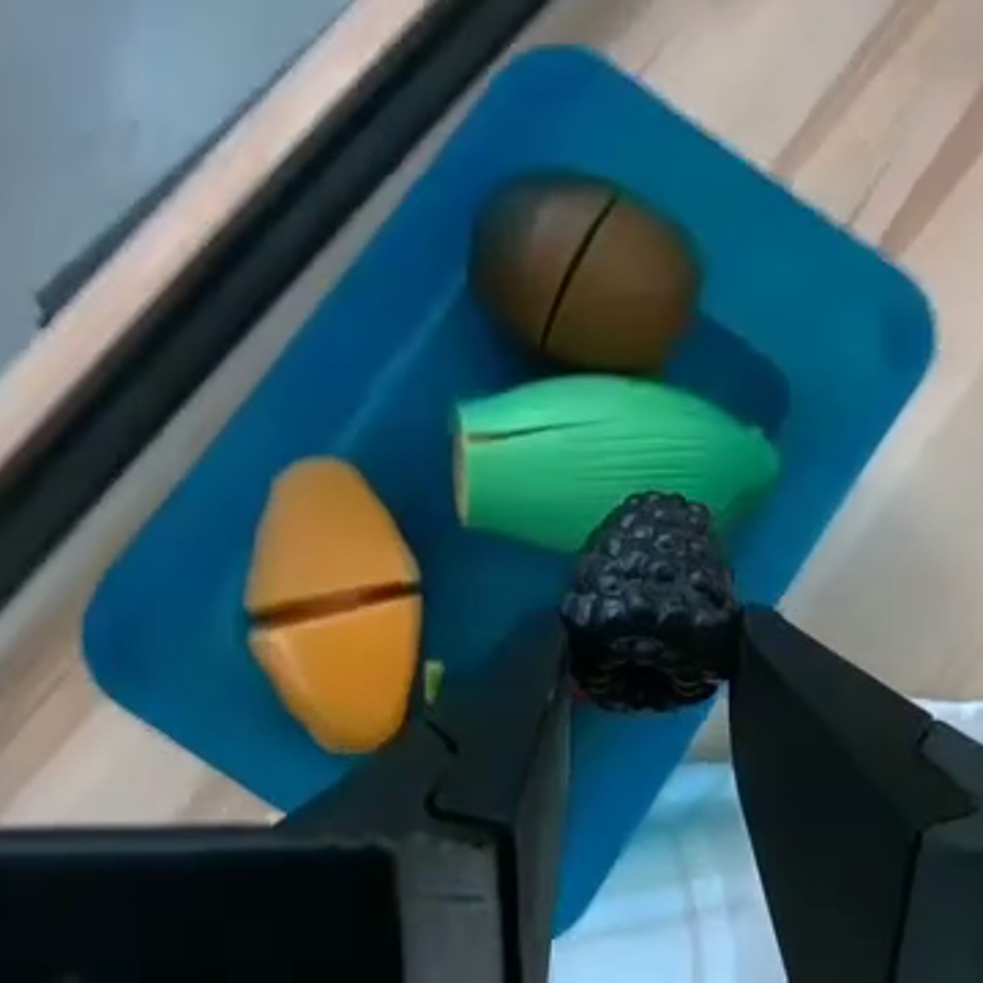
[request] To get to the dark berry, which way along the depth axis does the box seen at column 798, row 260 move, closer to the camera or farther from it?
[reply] closer
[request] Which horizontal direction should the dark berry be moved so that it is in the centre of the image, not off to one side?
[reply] left
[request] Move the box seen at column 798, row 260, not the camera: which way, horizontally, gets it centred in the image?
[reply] left
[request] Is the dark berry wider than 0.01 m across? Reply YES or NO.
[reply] YES
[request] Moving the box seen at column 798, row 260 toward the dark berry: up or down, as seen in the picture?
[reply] down
